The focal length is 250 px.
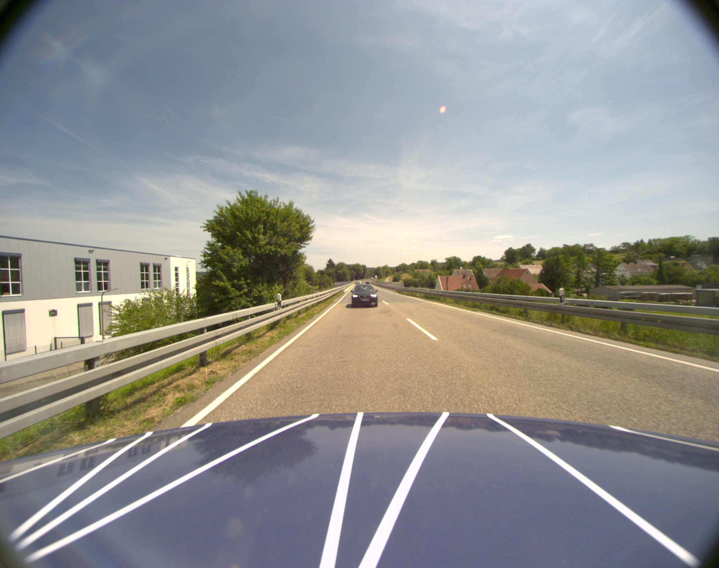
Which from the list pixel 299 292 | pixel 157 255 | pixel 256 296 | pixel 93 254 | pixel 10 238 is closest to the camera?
pixel 256 296

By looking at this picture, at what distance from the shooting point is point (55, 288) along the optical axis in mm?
35410

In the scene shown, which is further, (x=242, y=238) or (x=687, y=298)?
(x=687, y=298)

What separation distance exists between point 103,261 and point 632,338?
6144 cm

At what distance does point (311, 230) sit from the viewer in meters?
22.9

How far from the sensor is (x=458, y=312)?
13.7m

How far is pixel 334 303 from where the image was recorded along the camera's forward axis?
2137cm

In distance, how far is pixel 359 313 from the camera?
1398cm

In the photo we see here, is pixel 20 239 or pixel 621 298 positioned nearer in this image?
pixel 20 239

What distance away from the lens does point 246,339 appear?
6.80 metres

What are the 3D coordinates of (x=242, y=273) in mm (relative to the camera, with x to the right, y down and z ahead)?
(-8449, -931, 17978)

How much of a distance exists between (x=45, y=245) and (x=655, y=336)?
58.0 metres

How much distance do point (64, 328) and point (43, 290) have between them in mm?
5948

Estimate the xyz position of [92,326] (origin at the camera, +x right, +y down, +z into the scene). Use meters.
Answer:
(-42.59, 6.36, 40.09)

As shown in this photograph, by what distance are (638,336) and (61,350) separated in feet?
187

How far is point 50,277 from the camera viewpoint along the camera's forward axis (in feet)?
115

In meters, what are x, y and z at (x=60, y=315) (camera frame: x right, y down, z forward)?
(-42.86, 4.10, 35.97)

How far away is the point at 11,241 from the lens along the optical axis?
102 ft

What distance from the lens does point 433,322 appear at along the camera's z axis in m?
10.5

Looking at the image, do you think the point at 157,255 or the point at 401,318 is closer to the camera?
the point at 401,318

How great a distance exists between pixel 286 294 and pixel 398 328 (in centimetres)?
1543

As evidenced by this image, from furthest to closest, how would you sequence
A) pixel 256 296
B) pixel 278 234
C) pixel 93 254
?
pixel 93 254
pixel 278 234
pixel 256 296

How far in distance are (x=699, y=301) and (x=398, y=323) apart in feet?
296
